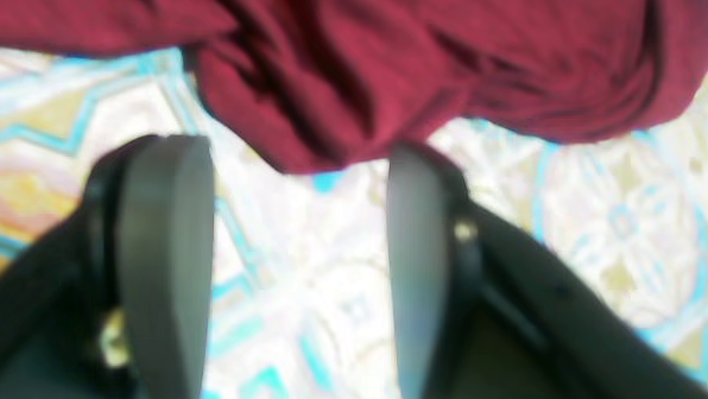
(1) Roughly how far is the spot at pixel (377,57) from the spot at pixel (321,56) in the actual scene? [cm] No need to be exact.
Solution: 2 centimetres
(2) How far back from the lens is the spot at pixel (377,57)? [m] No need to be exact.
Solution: 0.22 metres
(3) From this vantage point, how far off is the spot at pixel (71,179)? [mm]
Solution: 176 millimetres
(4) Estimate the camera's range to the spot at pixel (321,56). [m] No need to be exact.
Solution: 0.21 metres
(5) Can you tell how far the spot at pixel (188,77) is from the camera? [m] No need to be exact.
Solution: 0.20 metres
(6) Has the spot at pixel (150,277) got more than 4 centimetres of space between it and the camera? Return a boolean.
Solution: True
